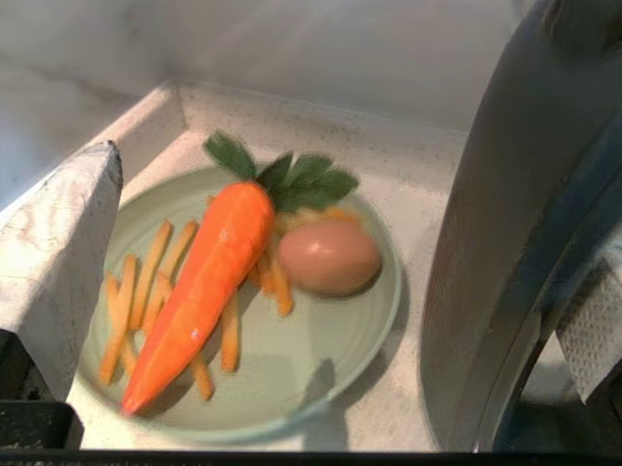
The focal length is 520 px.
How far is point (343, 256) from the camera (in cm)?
30.0
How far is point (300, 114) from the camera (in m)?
0.411
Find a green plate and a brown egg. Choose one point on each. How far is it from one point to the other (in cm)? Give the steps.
Green plate: at (311, 348), depth ~ 29.4 cm
Brown egg: at (328, 254), depth ~ 30.0 cm
Gap across the image ~ 5.3 cm
Depth gap = 30.0 - 29.4 = 0.6 cm
Distance = sqrt(gap across the image**2 + depth gap**2) = sqrt(5.3**2 + 0.6**2) = 5.3 cm
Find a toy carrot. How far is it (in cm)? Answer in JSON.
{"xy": [307, 184], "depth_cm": 35.2}
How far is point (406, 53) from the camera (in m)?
0.336
